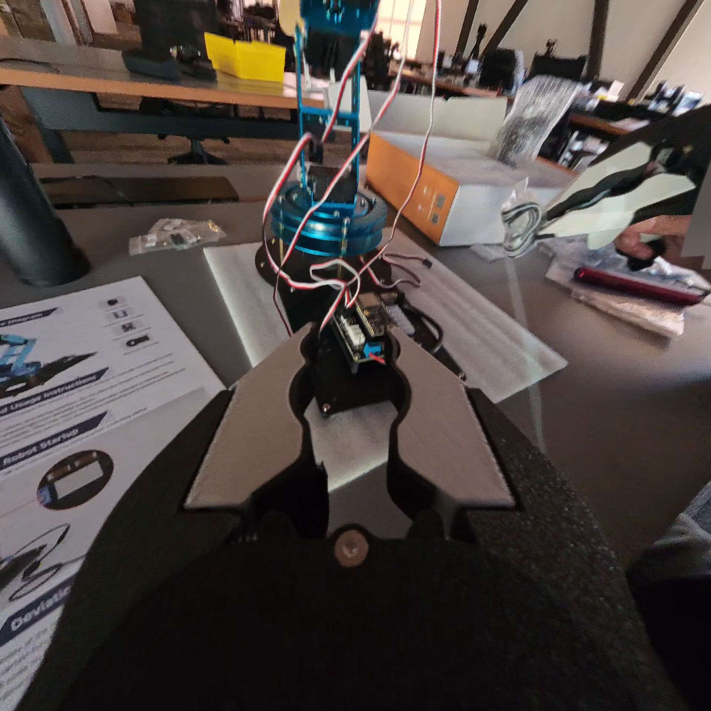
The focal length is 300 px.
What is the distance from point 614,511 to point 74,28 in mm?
7518

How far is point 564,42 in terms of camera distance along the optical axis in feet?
15.487

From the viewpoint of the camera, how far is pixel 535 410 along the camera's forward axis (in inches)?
10.13

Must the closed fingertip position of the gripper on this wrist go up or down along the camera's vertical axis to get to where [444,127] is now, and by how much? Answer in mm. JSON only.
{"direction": "up", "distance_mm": 620}

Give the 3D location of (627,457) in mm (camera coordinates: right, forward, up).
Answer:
(217, 237, -81)

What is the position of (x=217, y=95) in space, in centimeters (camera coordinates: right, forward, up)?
(-43.3, 93.4, 81.3)

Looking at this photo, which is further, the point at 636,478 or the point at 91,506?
the point at 636,478

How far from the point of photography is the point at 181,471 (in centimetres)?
6.8

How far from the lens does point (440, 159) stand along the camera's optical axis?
563 millimetres

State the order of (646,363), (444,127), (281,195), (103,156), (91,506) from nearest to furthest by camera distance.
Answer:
(91,506), (281,195), (646,363), (444,127), (103,156)

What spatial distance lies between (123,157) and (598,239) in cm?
327.6

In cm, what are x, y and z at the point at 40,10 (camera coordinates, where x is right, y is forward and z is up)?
(-346.0, 327.3, 378.1)

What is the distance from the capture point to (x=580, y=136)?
2.949 metres

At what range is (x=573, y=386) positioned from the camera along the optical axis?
28.4cm

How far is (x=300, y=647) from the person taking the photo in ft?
0.135

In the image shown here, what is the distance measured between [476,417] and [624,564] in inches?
7.87

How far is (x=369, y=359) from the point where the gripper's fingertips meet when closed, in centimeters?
8.1

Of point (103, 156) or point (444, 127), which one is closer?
point (444, 127)

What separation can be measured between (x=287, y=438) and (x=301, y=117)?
306 millimetres

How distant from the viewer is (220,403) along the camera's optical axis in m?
0.087

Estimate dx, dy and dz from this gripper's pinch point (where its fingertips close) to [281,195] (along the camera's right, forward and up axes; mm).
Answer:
(-72, 139, 142)

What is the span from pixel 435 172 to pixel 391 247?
12.3 cm

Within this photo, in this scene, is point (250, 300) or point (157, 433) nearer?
point (157, 433)

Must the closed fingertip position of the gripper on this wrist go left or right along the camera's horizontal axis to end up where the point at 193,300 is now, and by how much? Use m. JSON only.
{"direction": "left", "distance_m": 0.160}

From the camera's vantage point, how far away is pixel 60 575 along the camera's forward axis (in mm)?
145

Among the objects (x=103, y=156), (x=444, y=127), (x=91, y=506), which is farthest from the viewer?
(x=103, y=156)

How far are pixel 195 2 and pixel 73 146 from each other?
4.851 feet
